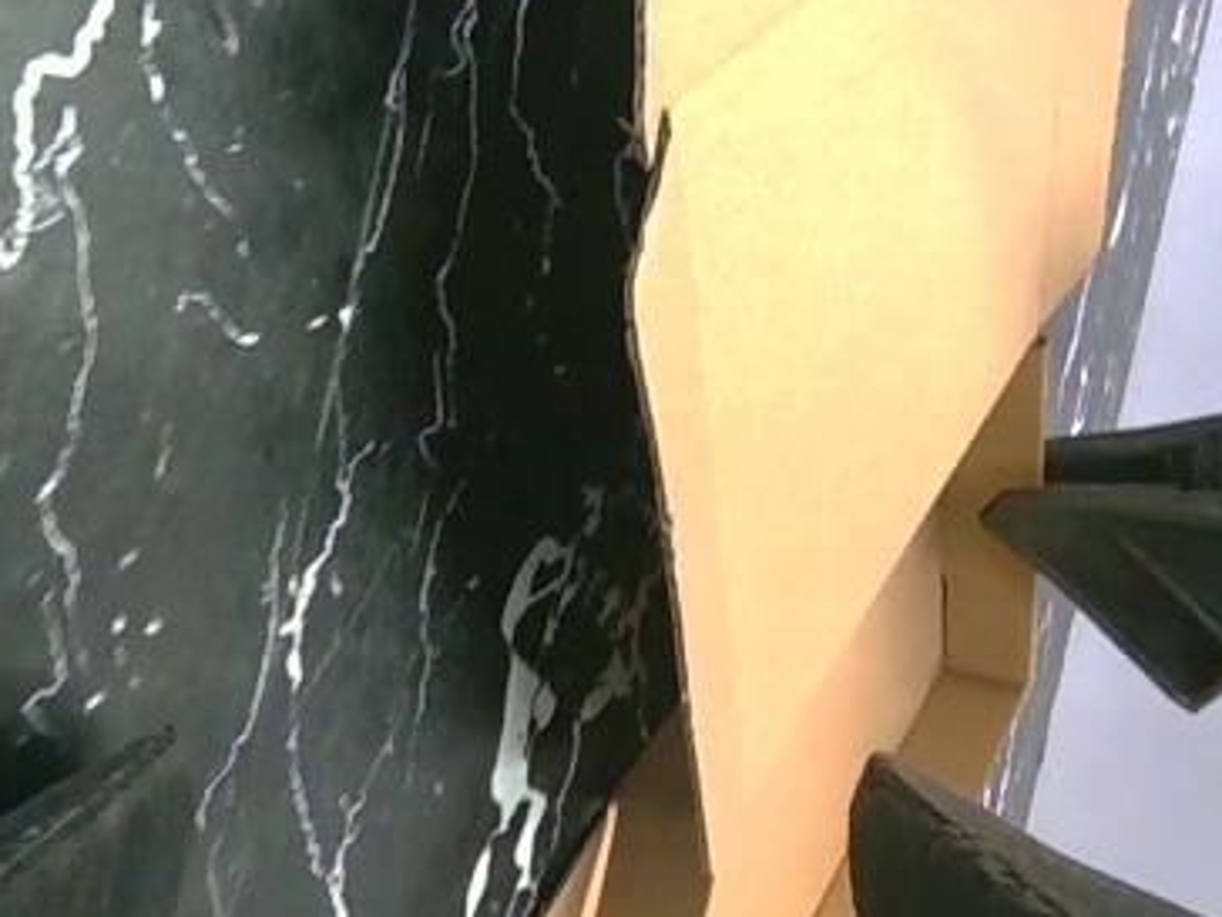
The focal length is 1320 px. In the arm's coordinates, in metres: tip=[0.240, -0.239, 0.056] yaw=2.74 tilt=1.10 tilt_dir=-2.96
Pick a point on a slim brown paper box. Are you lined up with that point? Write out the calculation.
Slim brown paper box: pixel (871, 183)
Where the gripper would land if lowered straight down: (244, 697)
Gap right in the image ≈ 0.104 m
Gap up in the image ≈ 0.060 m
Image right, in the arm's axes = (cos(yaw), sin(yaw)) = (cos(2.74), sin(2.74)) = (-0.920, 0.391)
Image up, in the arm's axes = (-sin(yaw), cos(yaw)) = (-0.391, -0.920)
Move = gap right × image right + gap up × image up = 0.104 × (-0.920, 0.391) + 0.060 × (-0.391, -0.920) = (-0.119, -0.015) m
New position = tip + move = (0.240, -0.239) + (-0.119, -0.015) = (0.121, -0.254) m
Distance to move = √((-0.119)² + (-0.015)²) = 0.120 m
Lined up (within 0.02 m)? 0.120 ≥ 0.02, so no
